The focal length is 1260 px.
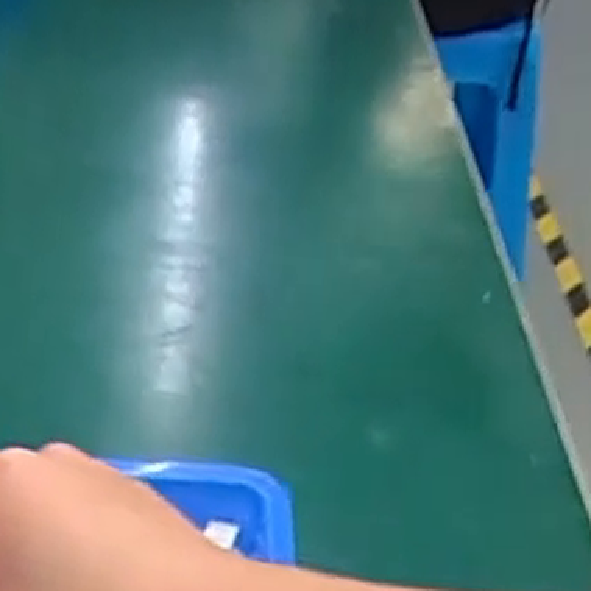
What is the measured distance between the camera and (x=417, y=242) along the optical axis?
2.263ft

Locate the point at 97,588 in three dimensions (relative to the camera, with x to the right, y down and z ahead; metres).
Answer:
(-0.054, 0.080, 0.338)

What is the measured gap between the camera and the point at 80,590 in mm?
338

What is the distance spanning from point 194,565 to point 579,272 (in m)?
1.988

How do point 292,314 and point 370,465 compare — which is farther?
point 292,314

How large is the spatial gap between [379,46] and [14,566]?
0.898 metres

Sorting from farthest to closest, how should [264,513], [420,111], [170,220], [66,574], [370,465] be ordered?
[420,111] → [170,220] → [370,465] → [264,513] → [66,574]

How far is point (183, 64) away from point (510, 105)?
103.5cm

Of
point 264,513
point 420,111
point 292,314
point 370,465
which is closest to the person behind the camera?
point 264,513

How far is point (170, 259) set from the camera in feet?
2.162

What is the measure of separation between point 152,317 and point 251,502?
0.159 meters

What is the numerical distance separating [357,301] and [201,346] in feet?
0.303

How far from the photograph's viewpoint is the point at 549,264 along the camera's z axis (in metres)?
2.175

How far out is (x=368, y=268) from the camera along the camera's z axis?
0.668 m

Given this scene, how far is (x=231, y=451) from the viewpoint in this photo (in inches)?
22.24

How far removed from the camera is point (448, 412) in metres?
0.595

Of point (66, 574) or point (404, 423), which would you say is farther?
point (404, 423)

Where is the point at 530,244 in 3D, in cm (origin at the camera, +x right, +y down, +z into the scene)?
(39.9, -8.7, 218.2)

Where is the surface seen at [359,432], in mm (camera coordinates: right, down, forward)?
(28, 61, 562)

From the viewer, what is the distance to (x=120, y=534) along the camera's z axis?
0.345m

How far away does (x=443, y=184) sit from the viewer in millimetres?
760

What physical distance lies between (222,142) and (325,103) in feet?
0.894
